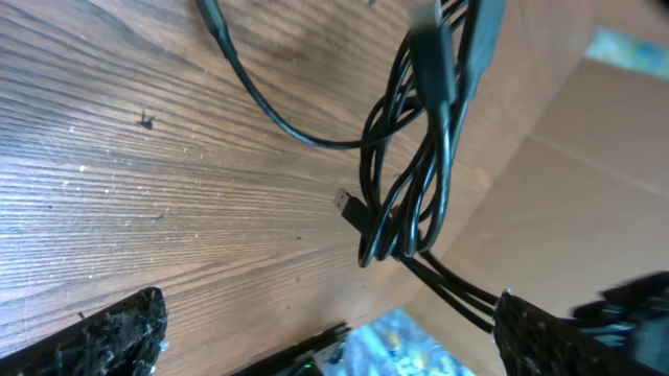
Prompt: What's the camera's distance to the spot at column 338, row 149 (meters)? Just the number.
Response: 0.321

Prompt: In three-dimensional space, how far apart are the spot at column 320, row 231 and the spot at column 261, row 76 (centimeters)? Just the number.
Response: 20.9

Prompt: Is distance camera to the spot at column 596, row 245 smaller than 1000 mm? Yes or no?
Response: yes

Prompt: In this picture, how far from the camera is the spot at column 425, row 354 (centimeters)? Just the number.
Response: 96.4

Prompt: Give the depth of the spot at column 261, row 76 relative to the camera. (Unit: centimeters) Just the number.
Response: 21.8

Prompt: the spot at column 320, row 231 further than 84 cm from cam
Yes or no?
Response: no

